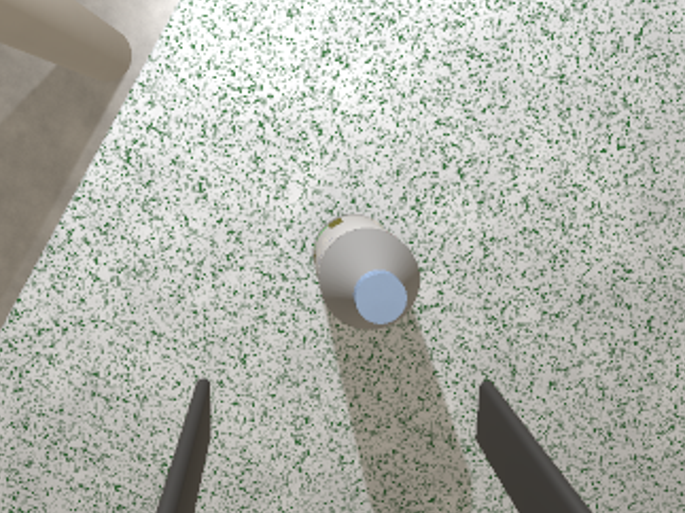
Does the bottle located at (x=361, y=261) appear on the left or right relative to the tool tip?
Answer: right
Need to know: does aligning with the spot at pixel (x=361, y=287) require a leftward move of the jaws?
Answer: no
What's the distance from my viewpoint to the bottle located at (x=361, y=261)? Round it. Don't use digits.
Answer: forty-four centimetres
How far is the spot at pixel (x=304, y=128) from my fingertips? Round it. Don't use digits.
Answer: forty-five centimetres
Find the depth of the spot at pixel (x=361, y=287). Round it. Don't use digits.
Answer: forty-one centimetres
